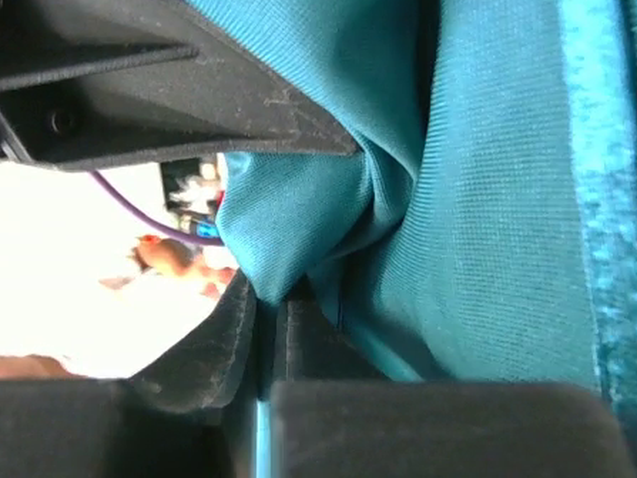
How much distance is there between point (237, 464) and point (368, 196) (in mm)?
58

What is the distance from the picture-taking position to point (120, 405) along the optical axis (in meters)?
0.040

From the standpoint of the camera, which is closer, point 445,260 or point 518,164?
point 518,164

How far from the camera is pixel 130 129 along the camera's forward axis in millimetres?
131

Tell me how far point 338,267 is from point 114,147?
0.060m

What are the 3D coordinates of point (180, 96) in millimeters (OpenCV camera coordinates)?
(-31, -32, 122)

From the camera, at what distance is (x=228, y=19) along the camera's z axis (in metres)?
0.090

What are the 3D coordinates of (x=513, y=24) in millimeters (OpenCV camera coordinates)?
(25, -28, 71)

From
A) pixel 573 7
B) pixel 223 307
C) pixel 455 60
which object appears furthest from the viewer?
pixel 223 307

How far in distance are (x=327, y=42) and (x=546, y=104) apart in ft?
0.119

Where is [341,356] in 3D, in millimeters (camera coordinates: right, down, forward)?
(3, 18, 87)

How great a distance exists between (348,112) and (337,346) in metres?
0.039

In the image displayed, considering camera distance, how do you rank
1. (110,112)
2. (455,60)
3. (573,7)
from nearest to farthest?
(573,7), (455,60), (110,112)

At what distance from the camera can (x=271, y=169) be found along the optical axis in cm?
11.7

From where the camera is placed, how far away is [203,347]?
0.091 metres

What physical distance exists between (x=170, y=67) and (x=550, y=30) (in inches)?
3.12

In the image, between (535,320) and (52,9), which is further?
(52,9)

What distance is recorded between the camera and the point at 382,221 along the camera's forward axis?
11.3 centimetres

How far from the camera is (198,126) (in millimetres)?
125

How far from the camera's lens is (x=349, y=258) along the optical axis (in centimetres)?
13.3

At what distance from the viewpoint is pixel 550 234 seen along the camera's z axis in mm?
72

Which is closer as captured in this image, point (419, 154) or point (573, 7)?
point (573, 7)
